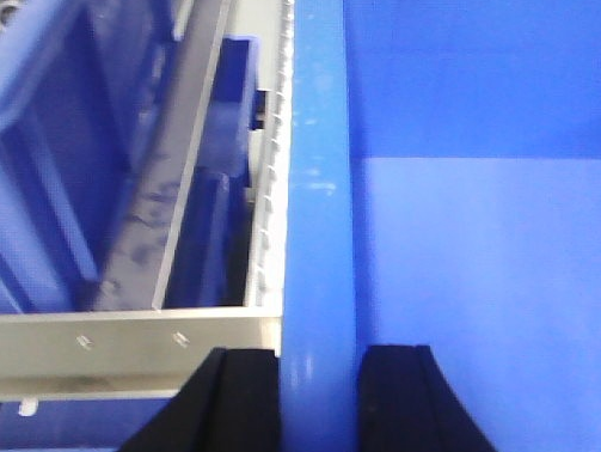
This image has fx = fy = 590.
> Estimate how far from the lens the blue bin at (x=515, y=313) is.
30.4cm
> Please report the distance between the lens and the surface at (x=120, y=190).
40.7cm
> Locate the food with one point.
I can't find the food in this picture.
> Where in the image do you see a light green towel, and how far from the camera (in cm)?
I can't find the light green towel in this picture.
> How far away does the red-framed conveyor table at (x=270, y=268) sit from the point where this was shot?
I can't answer that: there isn't a red-framed conveyor table in the photo.
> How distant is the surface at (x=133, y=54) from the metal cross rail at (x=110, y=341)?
20.6cm
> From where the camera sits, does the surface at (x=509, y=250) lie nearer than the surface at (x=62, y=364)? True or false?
true
